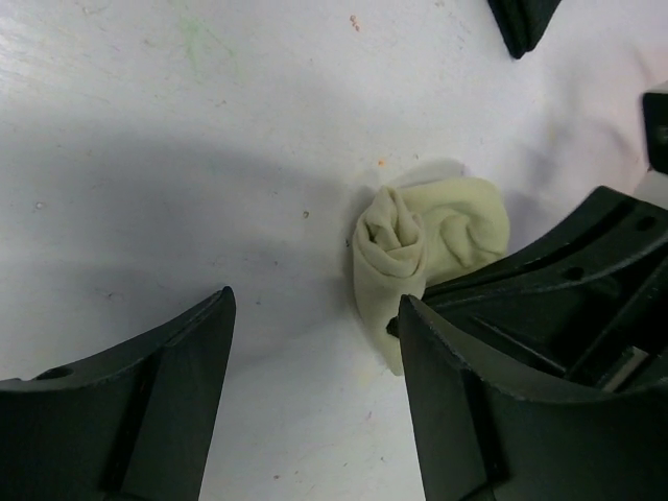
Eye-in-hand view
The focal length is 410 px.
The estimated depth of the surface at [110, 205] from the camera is 0.124 m.
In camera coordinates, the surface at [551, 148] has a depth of 0.261 m.
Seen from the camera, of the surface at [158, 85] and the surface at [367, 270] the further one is the surface at [367, 270].
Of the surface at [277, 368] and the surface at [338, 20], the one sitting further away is the surface at [277, 368].
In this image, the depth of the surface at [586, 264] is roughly 0.168 m.
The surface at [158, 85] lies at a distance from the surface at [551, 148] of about 0.239 m.
